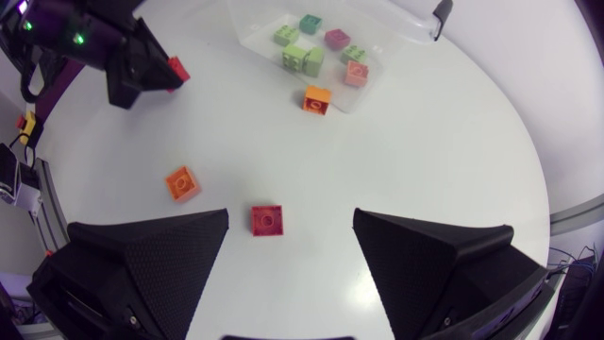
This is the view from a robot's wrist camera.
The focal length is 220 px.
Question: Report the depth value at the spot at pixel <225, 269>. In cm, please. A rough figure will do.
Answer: 21

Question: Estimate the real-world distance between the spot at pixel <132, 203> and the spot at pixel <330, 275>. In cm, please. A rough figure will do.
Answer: 27

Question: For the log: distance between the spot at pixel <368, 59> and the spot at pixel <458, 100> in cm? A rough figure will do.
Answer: 29

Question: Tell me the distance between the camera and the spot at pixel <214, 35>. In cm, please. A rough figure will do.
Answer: 33

